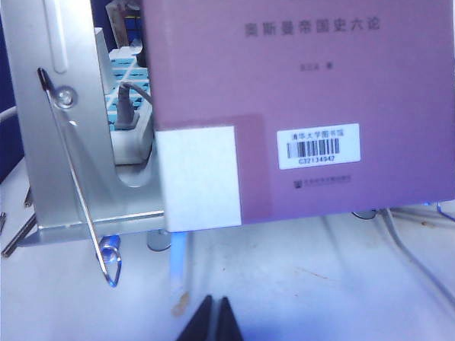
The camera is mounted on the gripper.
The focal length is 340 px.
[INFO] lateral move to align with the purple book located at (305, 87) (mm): right 33
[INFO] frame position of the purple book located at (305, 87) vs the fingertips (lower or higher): higher
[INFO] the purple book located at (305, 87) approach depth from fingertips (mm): 89
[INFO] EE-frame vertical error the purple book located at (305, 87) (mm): up 34
